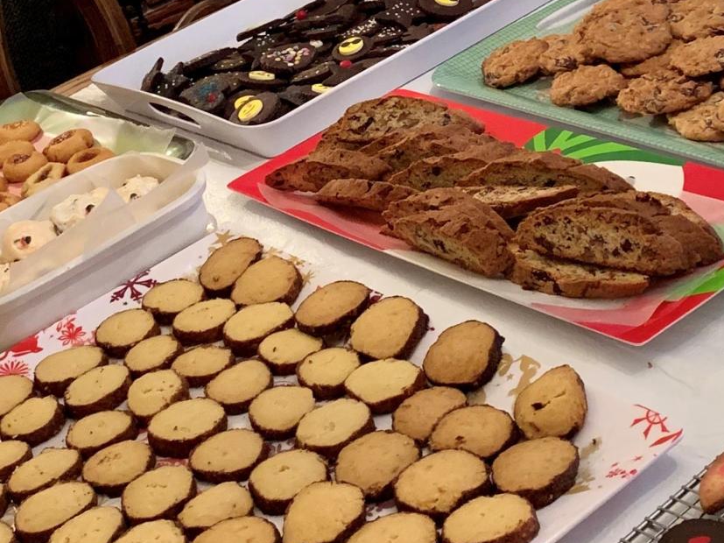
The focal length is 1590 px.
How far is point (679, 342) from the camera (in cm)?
105.8
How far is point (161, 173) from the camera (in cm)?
135.9
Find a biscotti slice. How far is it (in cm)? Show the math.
Pixel: (572, 277)
Edge pixels: (511, 268), (647, 288)
Apparent size = sqrt((647 - 511)^2 + (288 - 268)^2) = 137 px
Actual size: about 9.5 cm
Distance = focal length * actual size / apparent size = 1590 * 9.5 / 137 = 110.3 cm
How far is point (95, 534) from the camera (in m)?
1.00
